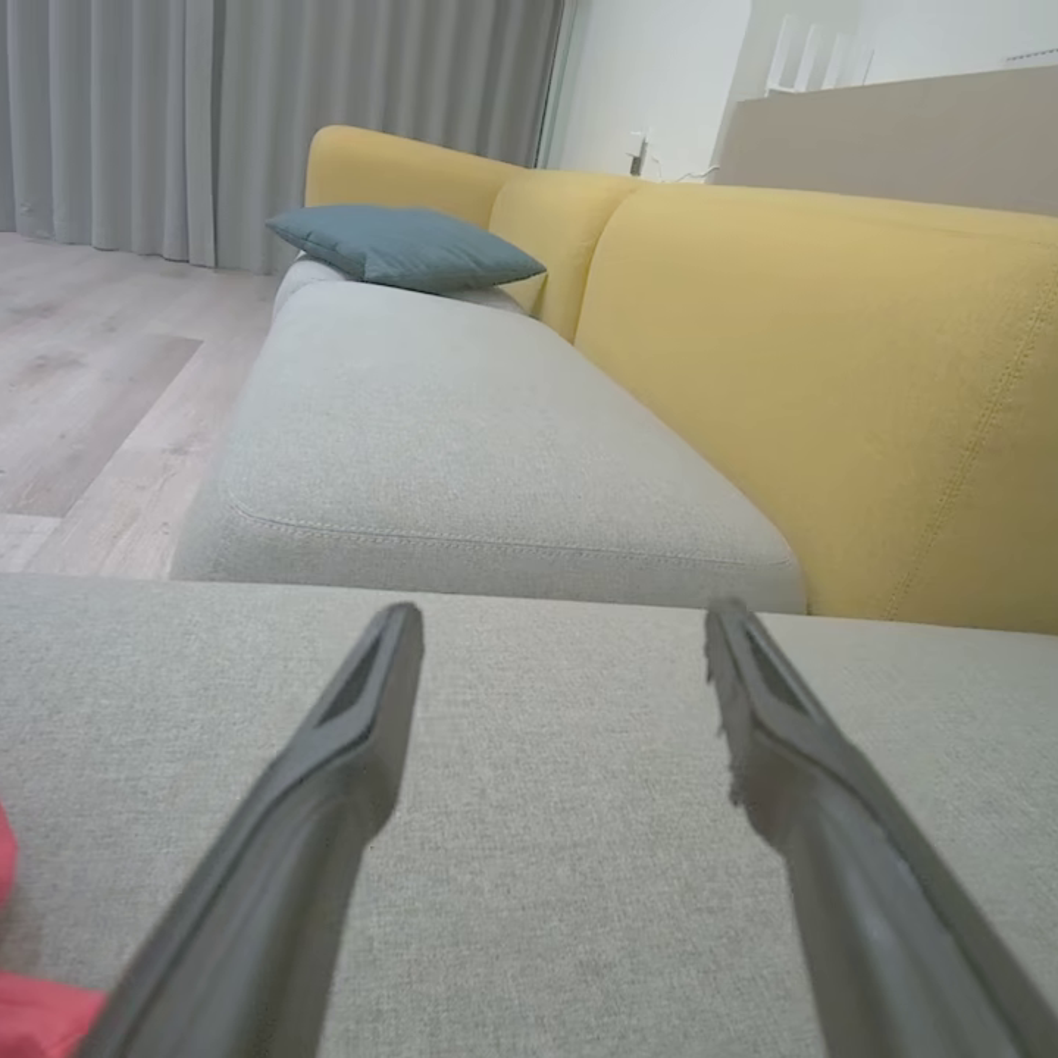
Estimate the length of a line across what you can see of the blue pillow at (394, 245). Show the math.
Real span ≈ 65.3 cm
Endpoints: (267, 224), (544, 270)
Apparent span = sqrt((544 - 267)^2 + (270 - 224)^2) = 281 px
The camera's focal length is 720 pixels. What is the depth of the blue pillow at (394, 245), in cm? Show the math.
Distance from the camera = focal length * real span / apparent span = 720 * 65.3 / 281 = 167.3 cm
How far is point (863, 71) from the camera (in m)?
1.545
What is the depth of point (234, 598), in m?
0.376
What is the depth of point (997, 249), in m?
0.608
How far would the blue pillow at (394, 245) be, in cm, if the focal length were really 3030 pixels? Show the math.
Distance from the camera = focal length * real span / apparent span = 3030 * 65.3 / 281 = 704.1 cm
